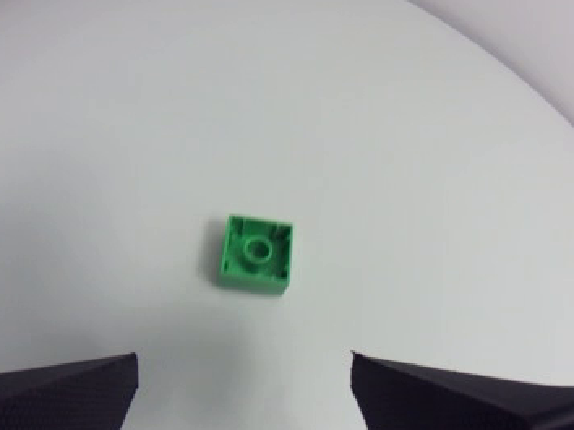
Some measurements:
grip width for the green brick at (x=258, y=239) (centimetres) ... 3.3
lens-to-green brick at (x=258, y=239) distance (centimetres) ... 17.4
